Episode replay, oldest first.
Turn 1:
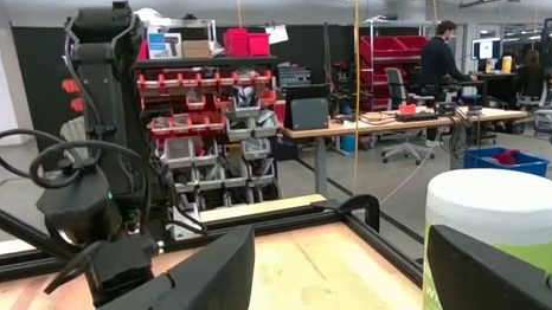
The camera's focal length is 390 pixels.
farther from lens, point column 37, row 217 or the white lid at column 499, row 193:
Point column 37, row 217
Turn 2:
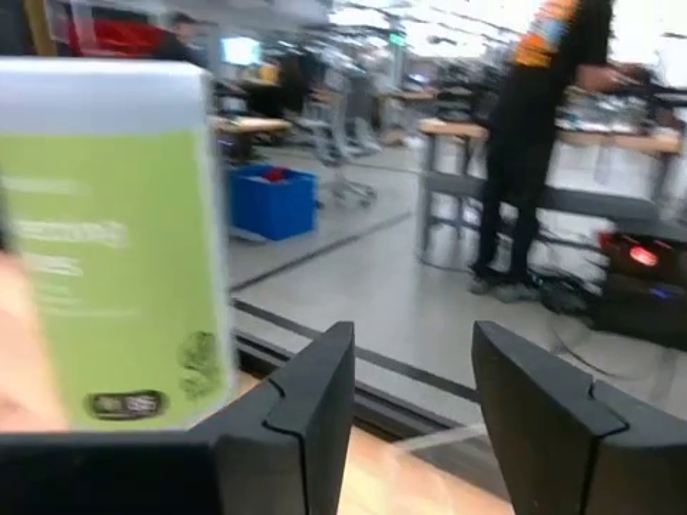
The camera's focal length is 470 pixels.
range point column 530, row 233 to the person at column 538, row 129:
0.49 m
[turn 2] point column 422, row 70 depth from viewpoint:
5.38 m
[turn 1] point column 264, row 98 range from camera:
2.36 m
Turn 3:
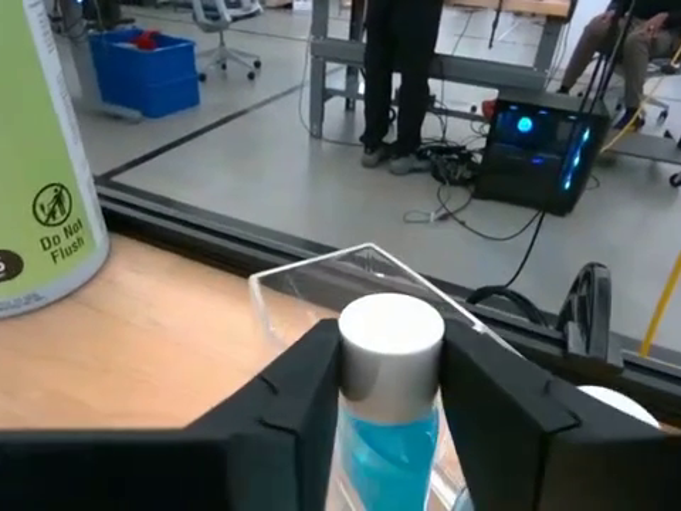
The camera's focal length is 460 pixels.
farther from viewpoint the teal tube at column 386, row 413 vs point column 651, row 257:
Point column 651, row 257
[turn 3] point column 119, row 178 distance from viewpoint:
2.15 m
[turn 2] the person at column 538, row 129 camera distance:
1.90 m
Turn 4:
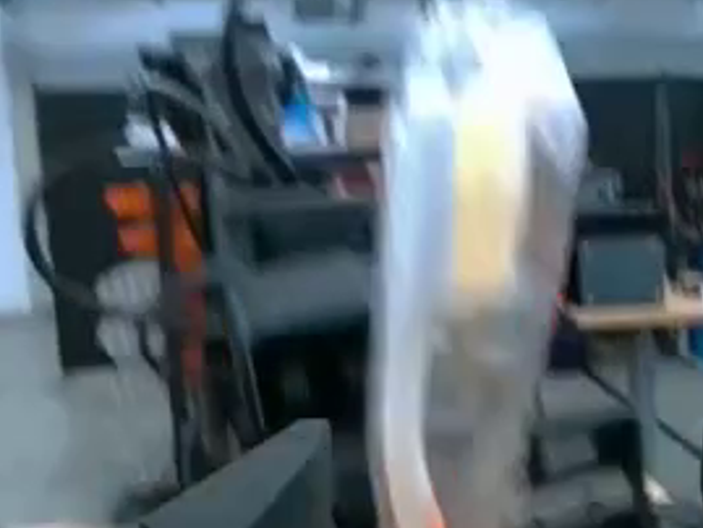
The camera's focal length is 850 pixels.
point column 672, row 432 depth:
3.33 m
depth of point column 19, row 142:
5.44 m
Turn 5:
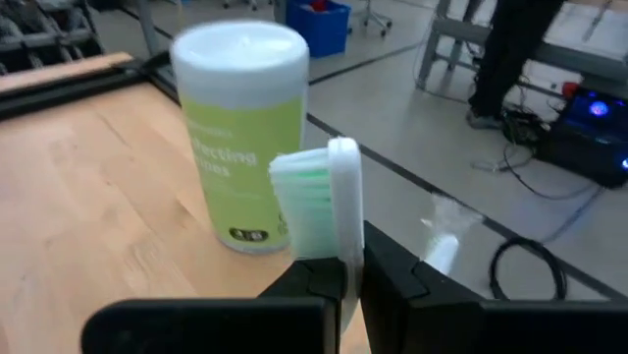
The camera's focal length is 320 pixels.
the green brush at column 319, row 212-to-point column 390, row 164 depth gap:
1.73 m
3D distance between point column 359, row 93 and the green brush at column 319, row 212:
2.46 m
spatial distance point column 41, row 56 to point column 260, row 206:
2.14 m
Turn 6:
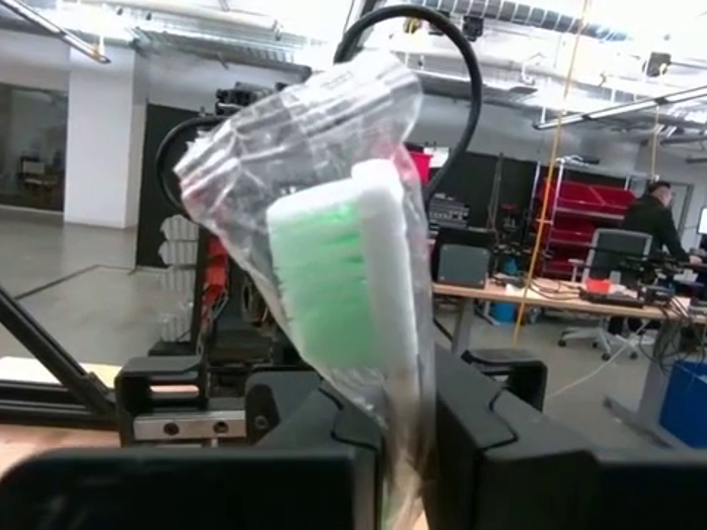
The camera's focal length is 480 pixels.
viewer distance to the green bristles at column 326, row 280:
0.07 m
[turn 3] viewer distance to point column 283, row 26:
5.13 m
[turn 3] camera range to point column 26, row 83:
0.20 m
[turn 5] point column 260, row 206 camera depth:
0.30 m
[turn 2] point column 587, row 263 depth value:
2.37 m
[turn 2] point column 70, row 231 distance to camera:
0.22 m
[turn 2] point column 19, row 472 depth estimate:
0.04 m
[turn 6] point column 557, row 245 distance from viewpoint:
4.56 m
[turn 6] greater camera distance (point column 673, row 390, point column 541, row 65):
Point column 541, row 65
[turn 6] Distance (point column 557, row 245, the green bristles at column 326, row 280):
4.90 m
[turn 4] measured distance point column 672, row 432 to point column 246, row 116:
3.28 m
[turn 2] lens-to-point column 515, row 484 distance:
0.08 m
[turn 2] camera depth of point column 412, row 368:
1.76 m
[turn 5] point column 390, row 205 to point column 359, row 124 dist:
0.73 m
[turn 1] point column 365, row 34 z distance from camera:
5.18 m
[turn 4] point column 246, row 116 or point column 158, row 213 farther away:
Point column 158, row 213
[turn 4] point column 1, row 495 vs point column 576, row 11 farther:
Point column 576, row 11
